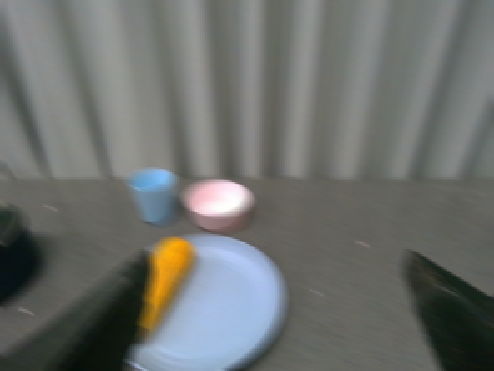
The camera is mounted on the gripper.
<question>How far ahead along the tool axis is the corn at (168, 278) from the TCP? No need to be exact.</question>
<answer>0.22 m.</answer>
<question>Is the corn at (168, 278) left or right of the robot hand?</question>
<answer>Looks like left.</answer>
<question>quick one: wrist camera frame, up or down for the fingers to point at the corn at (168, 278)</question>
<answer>Down, in the image.</answer>
